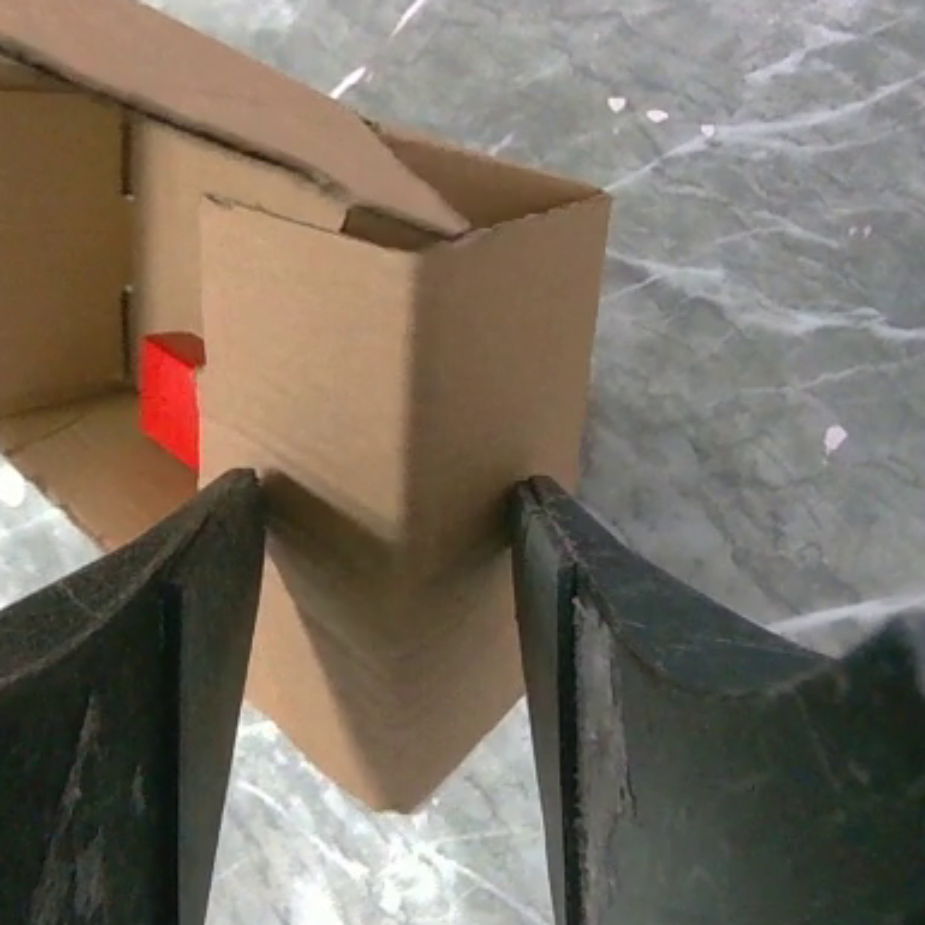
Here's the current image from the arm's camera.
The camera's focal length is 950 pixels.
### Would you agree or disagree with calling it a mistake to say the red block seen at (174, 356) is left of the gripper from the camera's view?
Disagree.

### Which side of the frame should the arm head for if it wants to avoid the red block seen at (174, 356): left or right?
Right.

